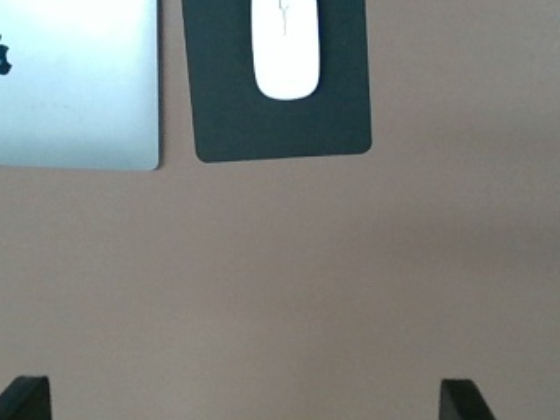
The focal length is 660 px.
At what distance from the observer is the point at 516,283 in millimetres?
636

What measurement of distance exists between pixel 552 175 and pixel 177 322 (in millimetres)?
386

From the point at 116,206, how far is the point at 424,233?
296mm

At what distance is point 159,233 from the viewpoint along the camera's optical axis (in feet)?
2.109

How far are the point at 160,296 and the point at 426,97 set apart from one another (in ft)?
1.049

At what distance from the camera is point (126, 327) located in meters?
0.670

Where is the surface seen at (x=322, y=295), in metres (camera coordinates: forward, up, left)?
(0.650, -0.082, -0.042)

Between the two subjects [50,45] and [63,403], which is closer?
[50,45]

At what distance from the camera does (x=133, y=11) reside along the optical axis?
58.0 cm

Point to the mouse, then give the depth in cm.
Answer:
[285, 33], 57.1 cm

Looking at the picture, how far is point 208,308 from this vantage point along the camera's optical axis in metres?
0.660

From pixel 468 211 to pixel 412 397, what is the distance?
198 mm

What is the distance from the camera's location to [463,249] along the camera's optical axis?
0.630 m

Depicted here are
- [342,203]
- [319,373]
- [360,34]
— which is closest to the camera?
[360,34]

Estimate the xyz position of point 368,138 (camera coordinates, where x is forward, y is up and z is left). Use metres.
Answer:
(0.608, 0.067, -0.082)

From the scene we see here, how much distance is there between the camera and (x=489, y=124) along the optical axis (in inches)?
23.56

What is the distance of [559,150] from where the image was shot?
0.601 m

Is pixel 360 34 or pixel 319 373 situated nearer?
pixel 360 34
